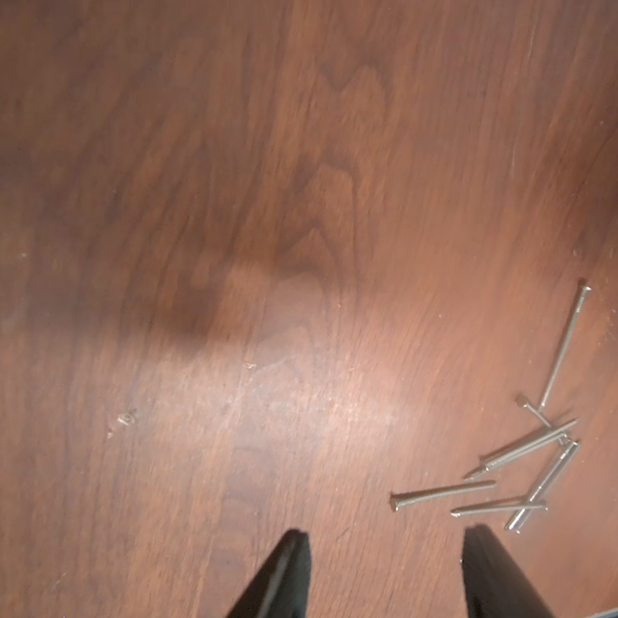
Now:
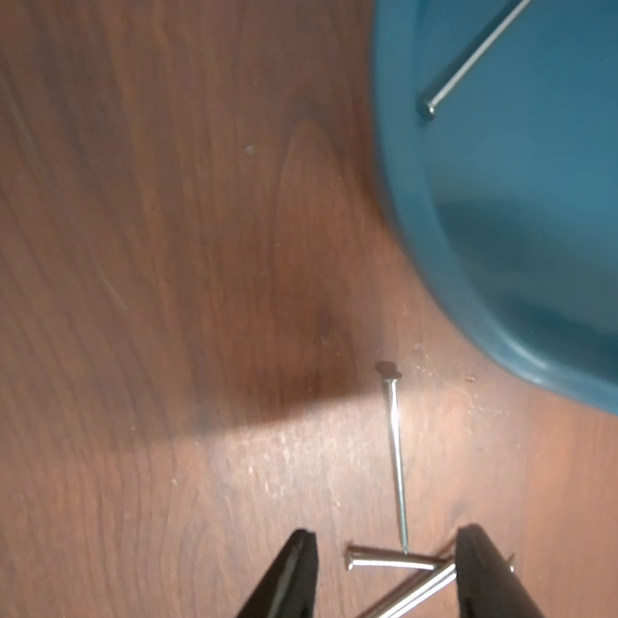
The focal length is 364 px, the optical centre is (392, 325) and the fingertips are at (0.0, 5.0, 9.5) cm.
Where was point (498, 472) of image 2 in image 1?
[597, 377]
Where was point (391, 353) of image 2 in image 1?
[593, 277]
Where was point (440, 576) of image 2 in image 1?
[550, 435]
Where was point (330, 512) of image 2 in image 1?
[524, 365]
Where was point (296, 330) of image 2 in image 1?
[567, 238]
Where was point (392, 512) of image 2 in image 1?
[547, 380]
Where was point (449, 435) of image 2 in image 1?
[590, 342]
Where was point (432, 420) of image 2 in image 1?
[588, 329]
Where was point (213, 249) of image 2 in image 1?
[562, 168]
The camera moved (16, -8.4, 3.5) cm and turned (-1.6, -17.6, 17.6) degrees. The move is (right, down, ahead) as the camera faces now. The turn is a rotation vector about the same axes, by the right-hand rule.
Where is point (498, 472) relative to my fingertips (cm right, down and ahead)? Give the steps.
In image 1: (597, 377)
Lens distortion: small
Without the rotation = (597, 377) rotated by (1.6, 17.6, -17.6) degrees = (787, 277)
Disparity in x = 787 - 498 = 289 px
Pixels from centre = 787 - 392 = 395 px
Depth = (focal length × move right - pixels from centre × move ahead) / disparity = (364 × 16 - 395 × 3.5) / 289 = (5824 - 1382.5) / 289 = 4441.5 / 289 = 15.4 cm
Right of the camera ≈ 4.5 cm
Down from the camera ≈ 5.8 cm
From the fingertips = (right, down, depth) - fingertips = (4.5, 5.8, 15.4) - (0.0, 5.0, 9.5) = (4.5, 0.8, 5.9) cm
Would closing now pinch that exact spot? no
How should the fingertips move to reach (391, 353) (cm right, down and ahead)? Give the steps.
In image 1: (593, 277)
Lens distortion: small
Without the rotation = (593, 277) rotated by (1.6, 17.6, -17.6) degrees = (740, 158)
Disparity in x = 740 - 391 = 349 px
Pixels from centre = 740 - 392 = 348 px
Depth = (focal length × move right - pixels from centre × move ahead) / disparity = (364 × 16 - 348 × 3.5) / 349 = (5824 - 1218) / 349 = 4606 / 349 = 13.2 cm
Right of the camera = (x - centre x) × depth / focal length = (391 - 392) × 13.2 / 364 = 0.0 cm
Down from the camera = (y - centre y) × depth / focal length = (353 - 325) × 13.2 / 364 = 1.0 cm
From the fingertips = (right, down, depth) - fingertips = (0.0, 1.0, 13.2) - (0.0, 5.0, 9.5) = (0.0, -4.0, 3.7) cm
Would closing now pinch that exact spot? no
